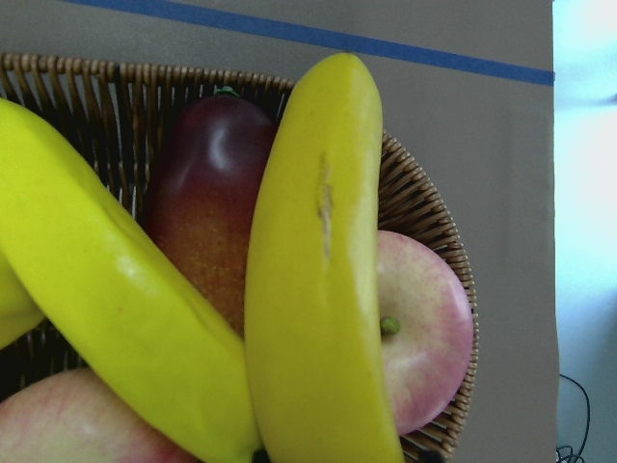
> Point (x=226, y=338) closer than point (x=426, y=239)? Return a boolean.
true
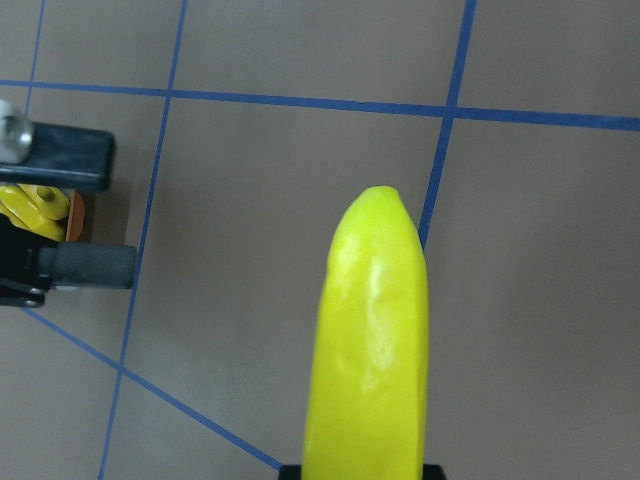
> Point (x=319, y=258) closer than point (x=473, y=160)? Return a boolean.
false
